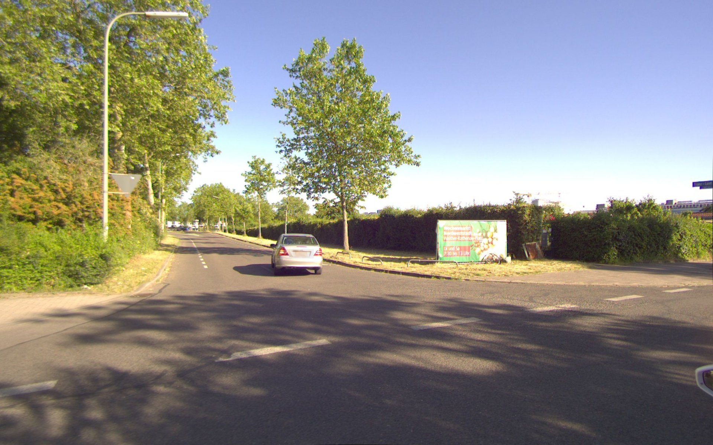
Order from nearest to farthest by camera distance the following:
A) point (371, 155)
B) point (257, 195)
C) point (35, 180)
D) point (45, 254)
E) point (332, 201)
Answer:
1. point (45, 254)
2. point (35, 180)
3. point (371, 155)
4. point (257, 195)
5. point (332, 201)

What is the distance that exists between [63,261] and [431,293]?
8.96 meters

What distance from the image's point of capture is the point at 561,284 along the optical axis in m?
10.2

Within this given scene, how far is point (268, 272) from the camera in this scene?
1316 centimetres

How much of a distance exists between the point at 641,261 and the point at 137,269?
1995 cm

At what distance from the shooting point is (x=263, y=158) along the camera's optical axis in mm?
44971

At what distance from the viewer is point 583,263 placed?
14986 millimetres

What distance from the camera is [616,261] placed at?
15.6m

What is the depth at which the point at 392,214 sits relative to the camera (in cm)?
2807

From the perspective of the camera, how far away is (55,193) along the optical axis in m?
13.8

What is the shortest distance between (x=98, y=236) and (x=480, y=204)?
54.0 feet

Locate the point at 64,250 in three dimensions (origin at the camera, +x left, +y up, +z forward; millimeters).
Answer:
(7384, -599, 9154)

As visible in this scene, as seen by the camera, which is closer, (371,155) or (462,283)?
(462,283)

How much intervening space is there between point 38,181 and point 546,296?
52.1 feet

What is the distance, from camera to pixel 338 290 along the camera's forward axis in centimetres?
910

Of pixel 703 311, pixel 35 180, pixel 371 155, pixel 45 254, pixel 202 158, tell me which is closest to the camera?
pixel 703 311

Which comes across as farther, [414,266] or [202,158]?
[202,158]

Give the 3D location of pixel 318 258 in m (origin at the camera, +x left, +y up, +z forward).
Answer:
(1.34, -1.04, 11.88)

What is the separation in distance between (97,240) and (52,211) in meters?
4.16

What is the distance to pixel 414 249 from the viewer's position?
24.3m

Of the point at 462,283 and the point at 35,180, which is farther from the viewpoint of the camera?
the point at 35,180

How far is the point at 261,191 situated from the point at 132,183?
35.9 metres

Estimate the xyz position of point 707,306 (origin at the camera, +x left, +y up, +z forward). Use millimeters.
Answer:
(-7108, -1588, 7463)
